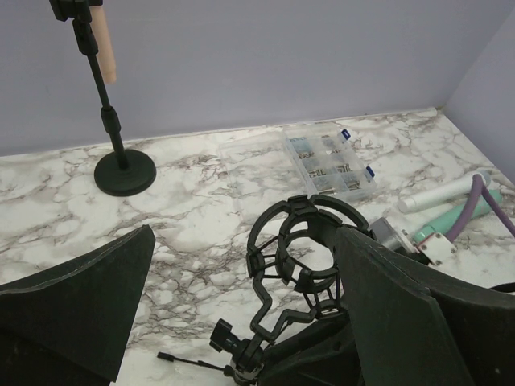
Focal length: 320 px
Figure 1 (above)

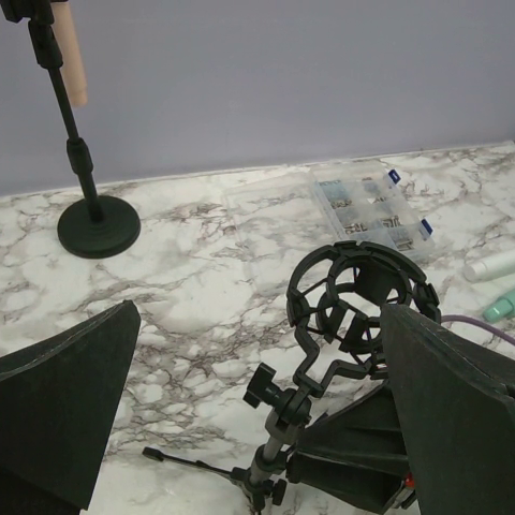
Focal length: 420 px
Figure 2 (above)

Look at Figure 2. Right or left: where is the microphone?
Left.

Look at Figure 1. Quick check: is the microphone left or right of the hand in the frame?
Left.

